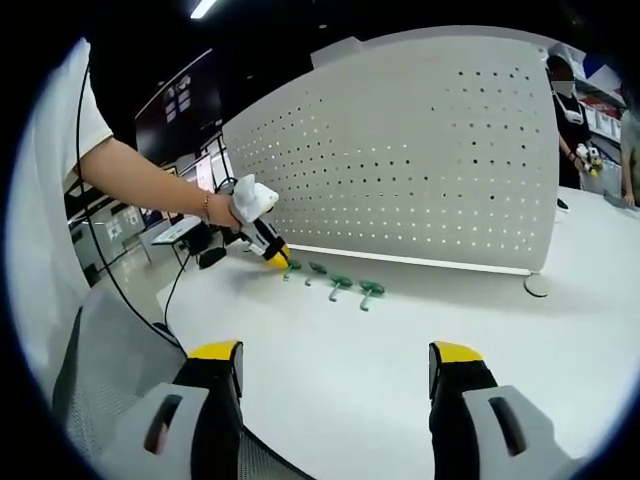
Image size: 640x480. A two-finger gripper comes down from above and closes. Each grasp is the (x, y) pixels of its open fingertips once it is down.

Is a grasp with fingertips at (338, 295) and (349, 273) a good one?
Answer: Yes

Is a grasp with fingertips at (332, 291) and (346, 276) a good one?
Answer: Yes

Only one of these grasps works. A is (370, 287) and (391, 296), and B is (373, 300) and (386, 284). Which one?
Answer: B

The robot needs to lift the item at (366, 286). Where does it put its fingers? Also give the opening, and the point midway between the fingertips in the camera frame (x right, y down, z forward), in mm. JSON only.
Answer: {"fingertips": [[351, 299], [386, 283]], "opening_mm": 64, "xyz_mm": [58, 71, 321]}

